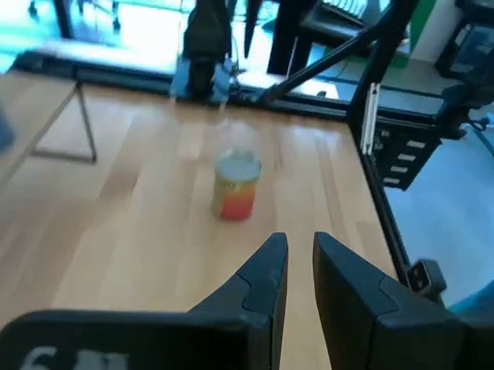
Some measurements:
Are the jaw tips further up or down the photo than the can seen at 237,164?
down
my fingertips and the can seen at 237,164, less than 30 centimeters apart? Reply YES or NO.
NO
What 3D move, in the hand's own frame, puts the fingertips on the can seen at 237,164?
left 5.3 centimeters, down 7.6 centimeters and forward 36.5 centimeters
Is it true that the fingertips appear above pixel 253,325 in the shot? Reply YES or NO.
YES
